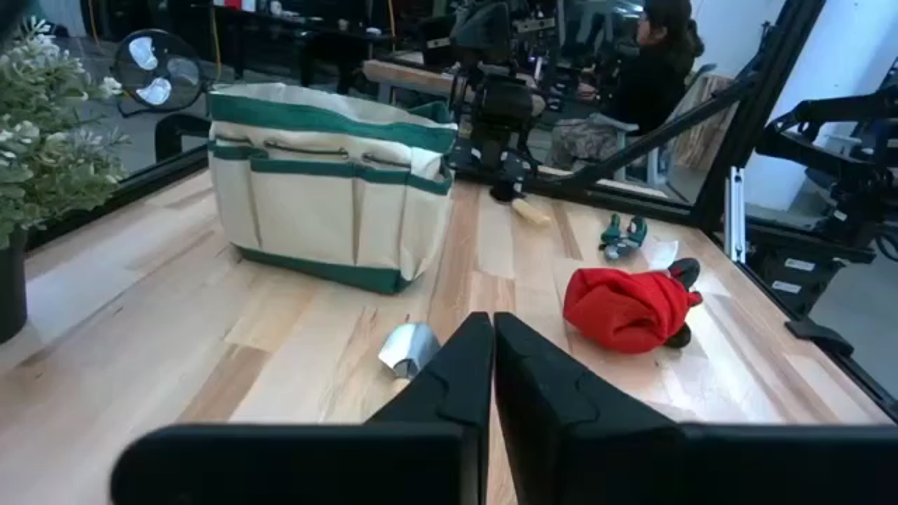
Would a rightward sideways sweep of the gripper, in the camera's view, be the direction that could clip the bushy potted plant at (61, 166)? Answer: no
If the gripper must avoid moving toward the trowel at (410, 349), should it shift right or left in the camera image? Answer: right
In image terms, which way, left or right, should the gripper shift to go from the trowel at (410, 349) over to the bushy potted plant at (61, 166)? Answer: left
